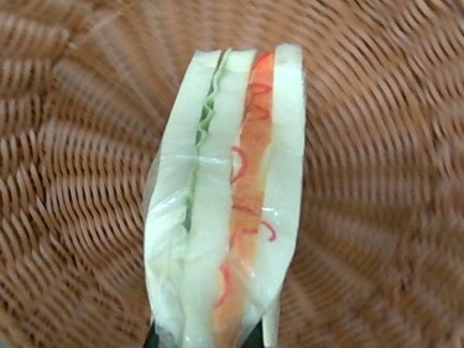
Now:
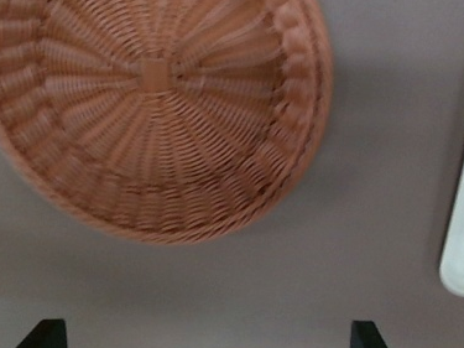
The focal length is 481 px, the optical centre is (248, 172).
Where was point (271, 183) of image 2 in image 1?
out of view
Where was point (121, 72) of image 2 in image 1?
hidden
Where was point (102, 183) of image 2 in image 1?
[80, 307]
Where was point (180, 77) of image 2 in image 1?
hidden
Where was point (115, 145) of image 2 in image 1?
[121, 253]
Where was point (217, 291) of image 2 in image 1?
out of view
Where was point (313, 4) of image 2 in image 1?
out of view
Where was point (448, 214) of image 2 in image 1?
out of view
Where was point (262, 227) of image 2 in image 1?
out of view
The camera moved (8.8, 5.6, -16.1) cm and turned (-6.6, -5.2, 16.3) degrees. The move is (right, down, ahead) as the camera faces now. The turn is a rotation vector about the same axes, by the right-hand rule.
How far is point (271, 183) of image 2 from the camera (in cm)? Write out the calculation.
Same point in image 1: out of view, so can't triangulate
Depth ≈ 41.0 cm
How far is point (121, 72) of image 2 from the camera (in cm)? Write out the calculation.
Same point in image 1: hidden, so can't triangulate
Depth ≈ 42.4 cm
